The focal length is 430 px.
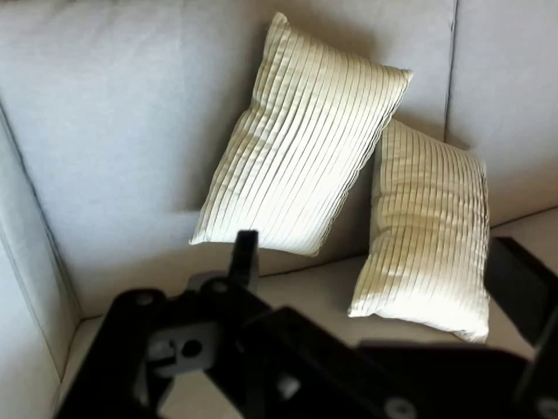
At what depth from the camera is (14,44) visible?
0.693m

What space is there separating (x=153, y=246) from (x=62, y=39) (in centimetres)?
40.1

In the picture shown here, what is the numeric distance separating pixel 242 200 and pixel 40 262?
1.324ft

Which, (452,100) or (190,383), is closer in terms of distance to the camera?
(190,383)

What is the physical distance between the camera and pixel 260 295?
917mm

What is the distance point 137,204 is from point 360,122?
0.451 metres

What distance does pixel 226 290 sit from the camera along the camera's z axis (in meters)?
0.115

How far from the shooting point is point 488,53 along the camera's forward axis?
3.130 feet

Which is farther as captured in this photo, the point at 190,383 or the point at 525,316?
the point at 190,383

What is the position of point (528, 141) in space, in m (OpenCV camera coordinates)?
(0.635, -0.174, 1.081)

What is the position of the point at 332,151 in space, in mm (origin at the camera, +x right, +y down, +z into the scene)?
(97, -105, 775)

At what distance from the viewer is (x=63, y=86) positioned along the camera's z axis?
72.6 centimetres

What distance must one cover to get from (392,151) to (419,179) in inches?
3.37

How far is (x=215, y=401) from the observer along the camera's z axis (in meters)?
0.729

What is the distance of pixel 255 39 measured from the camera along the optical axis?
2.604ft

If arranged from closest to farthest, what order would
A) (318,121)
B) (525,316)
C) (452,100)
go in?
1. (525,316)
2. (318,121)
3. (452,100)

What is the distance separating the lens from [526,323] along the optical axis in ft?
0.431

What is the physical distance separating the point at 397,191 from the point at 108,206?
0.569 m

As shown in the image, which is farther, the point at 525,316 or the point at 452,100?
the point at 452,100

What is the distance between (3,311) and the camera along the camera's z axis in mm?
779

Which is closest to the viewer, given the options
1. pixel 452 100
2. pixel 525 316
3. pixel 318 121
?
pixel 525 316

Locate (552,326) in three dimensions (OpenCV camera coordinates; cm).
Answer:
(6.0, 2.6, 9.3)

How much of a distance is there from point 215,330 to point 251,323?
0.070ft
